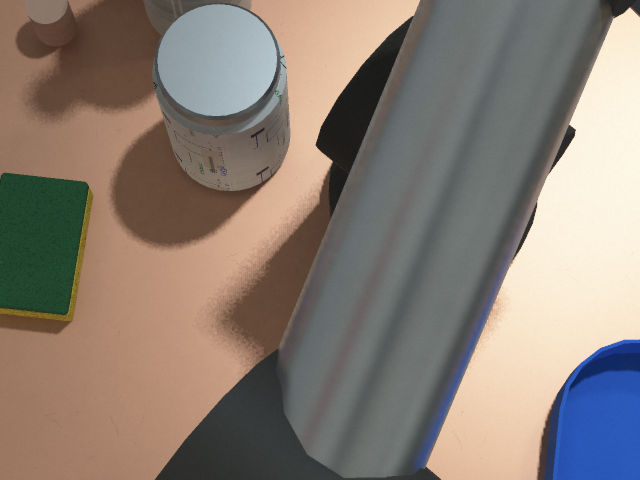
**The cylinder near (52,21) — depth in metres? Leave out the unit.**
1.01

**Distance of the sponge near (42,244) from camera < 0.7 m?**
No

**Check which of the jar near (223,95) and the spot at (569,81) is farther from the camera.**
jar near (223,95)

**Distance, the sponge near (42,244) to the jar near (223,95) in metres? Leave out the unit.**
0.18

**Depth reading at the spot at (616,447) in metres? Leave out the unit.**
0.97

**What depth would a depth sensor at the camera report for the spot at (59,246) in metres? Leave out the unit.**
0.99

**What distance separates the spot at (13,279) from the camera in metres? Leave out the unit.**
0.98

